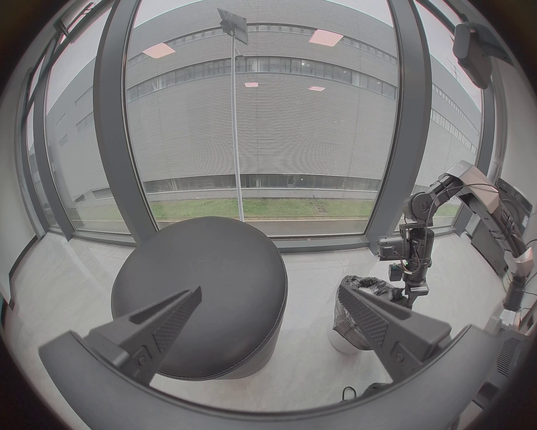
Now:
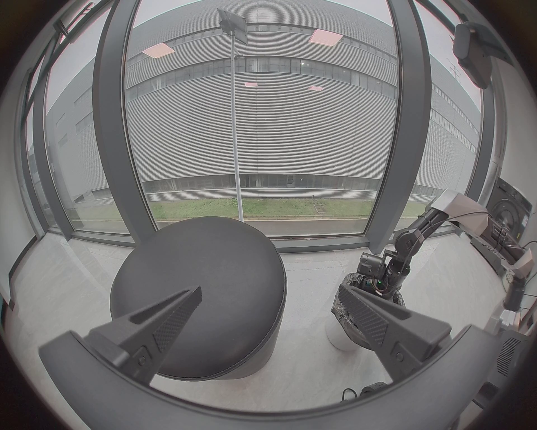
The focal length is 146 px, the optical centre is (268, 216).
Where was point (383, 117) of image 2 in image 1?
[383, 117]
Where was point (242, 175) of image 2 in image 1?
[242, 176]
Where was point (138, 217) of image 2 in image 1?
[139, 217]
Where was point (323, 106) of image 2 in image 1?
[323, 106]
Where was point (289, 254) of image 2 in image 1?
[290, 254]
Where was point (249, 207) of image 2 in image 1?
[249, 207]
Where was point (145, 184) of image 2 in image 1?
[145, 184]
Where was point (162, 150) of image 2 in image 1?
[163, 150]
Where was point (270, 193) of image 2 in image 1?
[270, 193]
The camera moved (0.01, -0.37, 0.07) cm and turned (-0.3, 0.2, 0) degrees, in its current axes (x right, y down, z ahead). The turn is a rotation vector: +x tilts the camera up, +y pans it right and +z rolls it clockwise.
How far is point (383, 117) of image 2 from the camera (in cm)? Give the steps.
Same point in image 1: (383, 117)
Lens distortion: too large to triangulate
Depth: about 51.3 cm
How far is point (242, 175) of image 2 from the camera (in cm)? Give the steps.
Same point in image 1: (242, 176)
Lens distortion: small
Corrected for the turn = (242, 176) rotated by (0.3, -0.2, 0) degrees = (241, 175)
Shift in x = 241 - 242 = -1 px, too small to triangulate
Depth: about 68.7 cm
